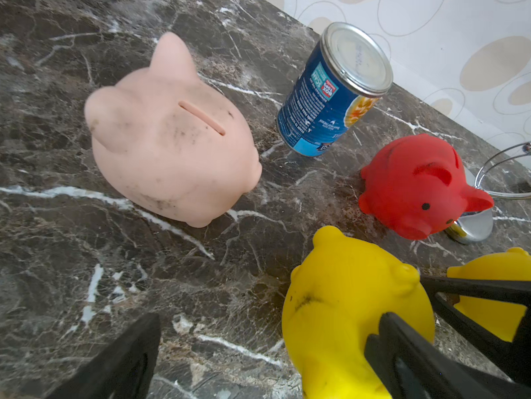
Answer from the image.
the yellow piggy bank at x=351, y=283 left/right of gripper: right
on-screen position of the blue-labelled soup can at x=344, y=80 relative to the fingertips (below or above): above
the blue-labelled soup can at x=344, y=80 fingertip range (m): 0.198
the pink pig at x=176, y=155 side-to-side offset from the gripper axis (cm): left 5.4
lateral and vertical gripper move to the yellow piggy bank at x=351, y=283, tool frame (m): right 0.054, then down 0.023
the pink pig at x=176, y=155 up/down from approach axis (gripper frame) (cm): up 4.9
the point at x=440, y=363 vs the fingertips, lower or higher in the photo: lower
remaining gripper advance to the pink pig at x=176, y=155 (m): 0.067
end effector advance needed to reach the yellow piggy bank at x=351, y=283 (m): 0.044
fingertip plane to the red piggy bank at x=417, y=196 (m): 0.146
